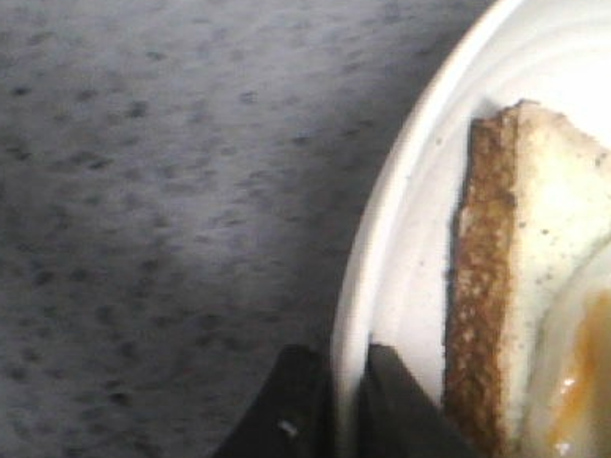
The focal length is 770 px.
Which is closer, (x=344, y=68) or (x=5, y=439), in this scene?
(x=5, y=439)

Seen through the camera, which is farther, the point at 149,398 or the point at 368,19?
the point at 368,19

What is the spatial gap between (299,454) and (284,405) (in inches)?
0.54

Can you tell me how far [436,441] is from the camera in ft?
0.293

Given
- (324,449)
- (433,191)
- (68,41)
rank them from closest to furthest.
1. (324,449)
2. (68,41)
3. (433,191)

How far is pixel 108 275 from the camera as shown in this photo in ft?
0.429

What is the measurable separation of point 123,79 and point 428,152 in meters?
0.057

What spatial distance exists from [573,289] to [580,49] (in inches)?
2.23

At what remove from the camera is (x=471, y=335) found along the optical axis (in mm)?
145

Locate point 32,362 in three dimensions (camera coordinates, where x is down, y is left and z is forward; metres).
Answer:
(0.021, 0.043, 0.125)

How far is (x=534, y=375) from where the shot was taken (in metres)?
0.143

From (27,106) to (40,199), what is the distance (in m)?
0.015

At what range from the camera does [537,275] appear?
5.68 inches

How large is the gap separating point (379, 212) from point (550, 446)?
5.9 cm

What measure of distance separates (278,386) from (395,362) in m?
0.018

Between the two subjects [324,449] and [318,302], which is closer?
[324,449]

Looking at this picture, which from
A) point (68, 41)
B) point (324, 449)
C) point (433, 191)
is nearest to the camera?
point (324, 449)

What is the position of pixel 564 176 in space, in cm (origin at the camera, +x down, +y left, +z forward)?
(-1.0, -5.0, 14.8)

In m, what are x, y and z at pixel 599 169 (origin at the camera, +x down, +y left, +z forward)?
(-0.012, -0.059, 0.154)

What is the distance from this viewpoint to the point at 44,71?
4.99 inches

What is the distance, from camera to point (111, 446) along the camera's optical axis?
0.429 ft

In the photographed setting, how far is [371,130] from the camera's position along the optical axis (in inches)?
6.18

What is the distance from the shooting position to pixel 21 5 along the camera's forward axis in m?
0.125
